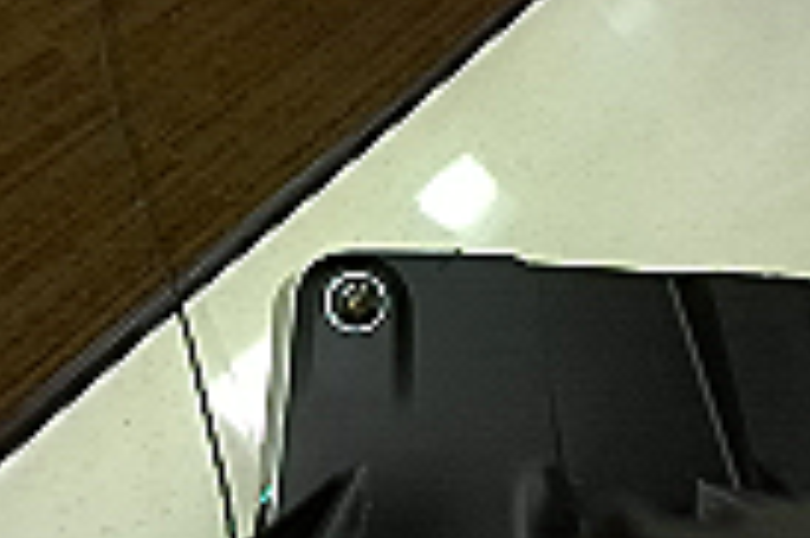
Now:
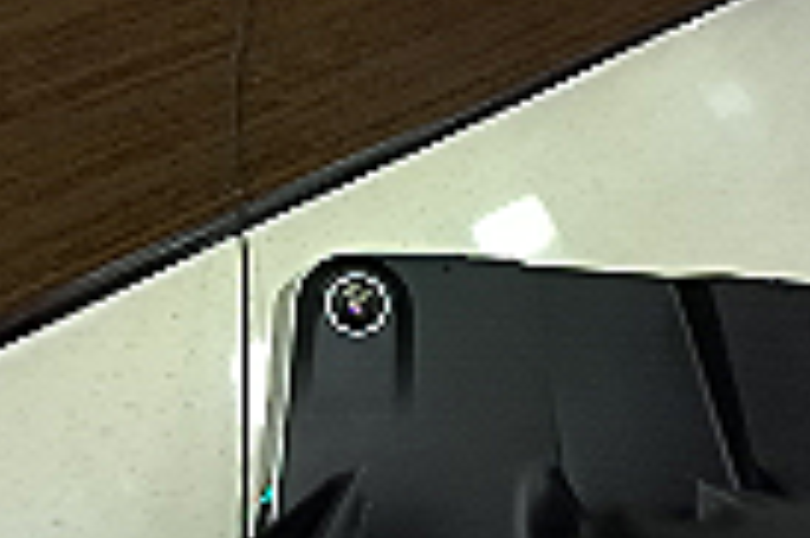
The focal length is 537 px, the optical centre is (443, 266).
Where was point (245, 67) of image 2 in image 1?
[128, 135]
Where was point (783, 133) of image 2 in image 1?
[691, 60]
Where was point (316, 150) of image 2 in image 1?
[229, 204]
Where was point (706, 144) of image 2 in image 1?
[620, 91]
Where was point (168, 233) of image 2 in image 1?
[93, 338]
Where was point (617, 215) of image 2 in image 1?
[552, 188]
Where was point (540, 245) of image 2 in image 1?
[484, 239]
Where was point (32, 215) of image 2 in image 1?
out of view
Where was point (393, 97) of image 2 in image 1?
[294, 126]
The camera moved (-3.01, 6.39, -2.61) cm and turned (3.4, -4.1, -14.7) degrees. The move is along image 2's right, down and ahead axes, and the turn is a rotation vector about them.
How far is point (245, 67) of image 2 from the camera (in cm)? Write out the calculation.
Match in image 1: (128, 135)
Lens distortion: small
Without the rotation = (128, 135) rotated by (-3.4, 4.1, 14.7) degrees = (219, 105)
Shift in y = 105 - 67 = 38 px
Pixels from centre = 105 - 266 = -161 px
Depth = (focal length * move down - pixels from centre * move ahead) / shift = (537 * 6.39 - (-161) * (-2.61)) / 38 = (3431.43 - 420.21) / 38 = 3011.22 / 38 = 79.2 cm
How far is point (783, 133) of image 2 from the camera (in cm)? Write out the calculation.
Match in image 1: (691, 60)
Lens distortion: small
Without the rotation = (691, 60) rotated by (-3.4, 4.1, 14.7) degrees = (776, 164)
Shift in y = 164 - 133 = 31 px
Pixels from centre = 164 - 266 = -102 px
Depth = (focal length * move down - pixels from centre * move ahead) / shift = (537 * 6.39 - (-102) * (-2.61)) / 31 = (3431.43 - 266.22) / 31 = 3165.21 / 31 = 102.1 cm
